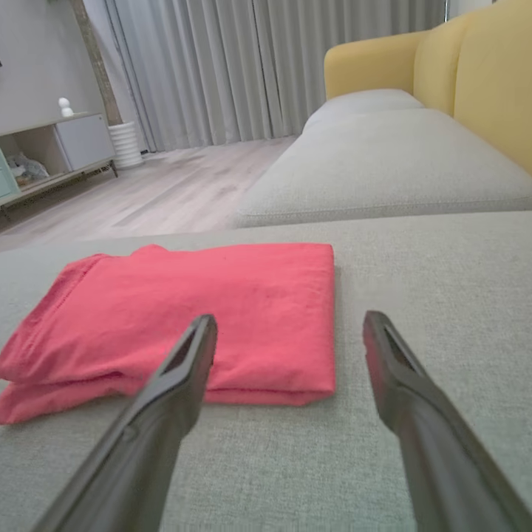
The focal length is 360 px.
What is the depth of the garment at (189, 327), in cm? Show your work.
Real size ≈ 20.9 cm
Endpoints: (9, 339), (333, 318)
Apparent size = sqrt((333 - 9)^2 + (339 - 318)^2) = 325 px
Depth = focal length * real size / apparent size = 360 * 20.9 / 325 = 23.2 cm
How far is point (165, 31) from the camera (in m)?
3.233
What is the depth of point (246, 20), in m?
3.077
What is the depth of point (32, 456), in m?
0.206
